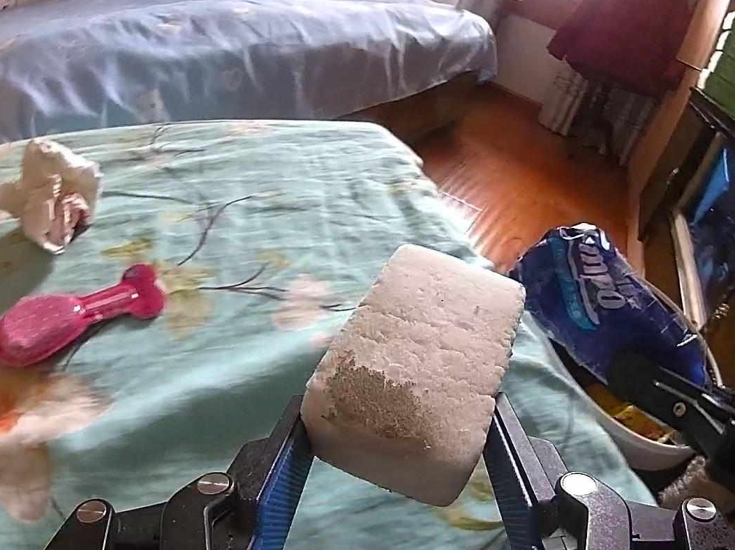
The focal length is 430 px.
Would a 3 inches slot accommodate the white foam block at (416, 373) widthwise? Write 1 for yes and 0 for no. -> 1
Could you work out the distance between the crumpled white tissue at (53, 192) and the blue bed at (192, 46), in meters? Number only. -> 0.409
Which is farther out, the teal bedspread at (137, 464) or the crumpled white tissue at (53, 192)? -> crumpled white tissue
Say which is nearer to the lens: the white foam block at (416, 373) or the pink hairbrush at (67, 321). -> white foam block
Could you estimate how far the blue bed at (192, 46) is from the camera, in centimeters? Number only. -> 48.0
